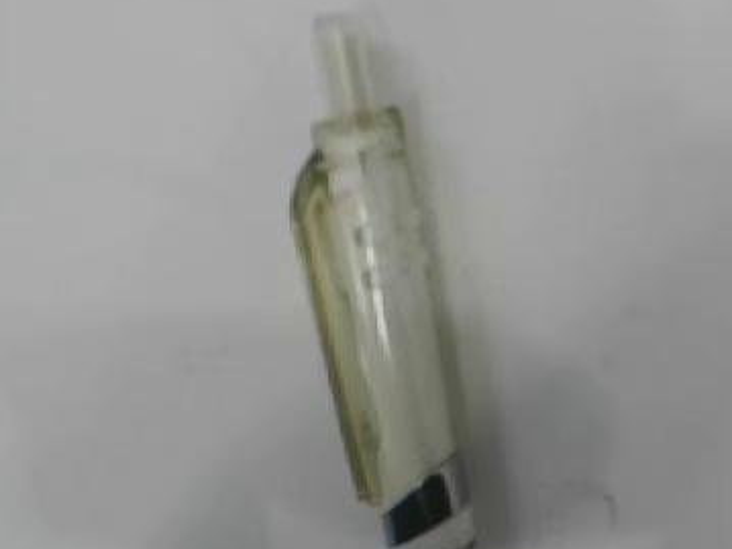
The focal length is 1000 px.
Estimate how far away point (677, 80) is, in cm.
12.1
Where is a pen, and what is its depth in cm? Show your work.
Position in the image: (357, 229)
Edges: (356, 490), (462, 467)
Size in pixels = √((462 − 356)² + (490 − 467)²) = 108 px
Real size ≈ 1.4 cm
Depth = focal length × real size / size in pixels = 1000 × 1.4 / 108 = 13.0 cm
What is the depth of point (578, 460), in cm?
13.3
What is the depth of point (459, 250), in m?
0.128
